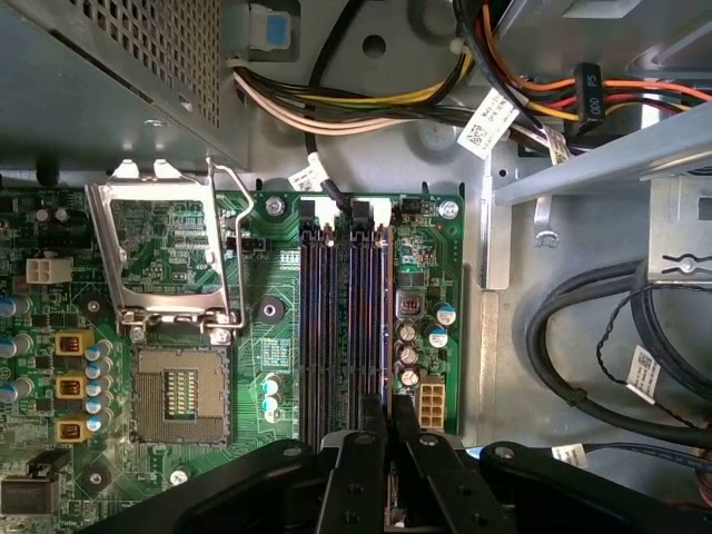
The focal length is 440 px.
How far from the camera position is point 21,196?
0.183 meters

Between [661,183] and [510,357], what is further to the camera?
[510,357]

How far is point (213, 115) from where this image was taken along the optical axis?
144 mm

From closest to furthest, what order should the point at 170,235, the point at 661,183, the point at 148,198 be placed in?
the point at 661,183 → the point at 148,198 → the point at 170,235

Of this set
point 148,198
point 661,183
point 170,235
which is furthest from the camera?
point 170,235

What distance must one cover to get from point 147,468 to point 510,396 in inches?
6.51

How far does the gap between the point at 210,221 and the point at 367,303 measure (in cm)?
6.7

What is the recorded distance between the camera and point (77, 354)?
7.04 inches

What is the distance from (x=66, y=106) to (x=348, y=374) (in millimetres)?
129

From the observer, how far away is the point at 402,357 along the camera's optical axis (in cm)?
17.6

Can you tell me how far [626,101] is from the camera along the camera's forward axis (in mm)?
166

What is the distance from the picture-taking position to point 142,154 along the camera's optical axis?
0.152 metres

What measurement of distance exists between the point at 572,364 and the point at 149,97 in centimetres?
19.8

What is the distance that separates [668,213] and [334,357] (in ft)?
0.424

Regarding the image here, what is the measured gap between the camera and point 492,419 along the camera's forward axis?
0.669 ft

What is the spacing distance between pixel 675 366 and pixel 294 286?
0.504 feet

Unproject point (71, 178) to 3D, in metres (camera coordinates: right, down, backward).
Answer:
(-0.125, -0.041, -0.191)

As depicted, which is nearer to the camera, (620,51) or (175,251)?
(620,51)

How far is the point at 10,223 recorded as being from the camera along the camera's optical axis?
183 millimetres

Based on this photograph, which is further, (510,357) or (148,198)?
(510,357)

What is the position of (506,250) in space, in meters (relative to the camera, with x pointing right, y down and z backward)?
(0.065, -0.009, -0.190)

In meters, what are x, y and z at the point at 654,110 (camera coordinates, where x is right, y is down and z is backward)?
(0.122, -0.066, -0.178)

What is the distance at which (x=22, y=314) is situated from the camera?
185 mm
